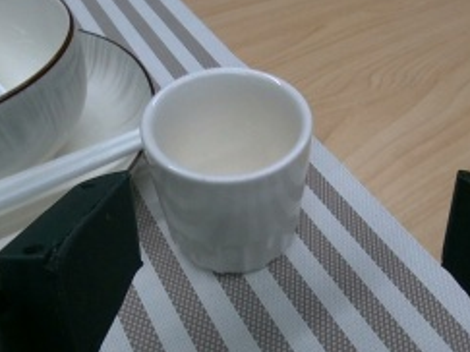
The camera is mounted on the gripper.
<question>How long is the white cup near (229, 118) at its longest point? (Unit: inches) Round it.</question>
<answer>3 in</answer>
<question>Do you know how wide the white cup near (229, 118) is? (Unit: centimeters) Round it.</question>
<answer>6 cm</answer>
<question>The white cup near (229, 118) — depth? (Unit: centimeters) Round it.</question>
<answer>19 cm</answer>
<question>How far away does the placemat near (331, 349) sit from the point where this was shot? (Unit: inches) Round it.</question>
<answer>7 in</answer>
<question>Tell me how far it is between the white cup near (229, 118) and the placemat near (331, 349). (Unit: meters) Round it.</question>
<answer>0.11 m</answer>
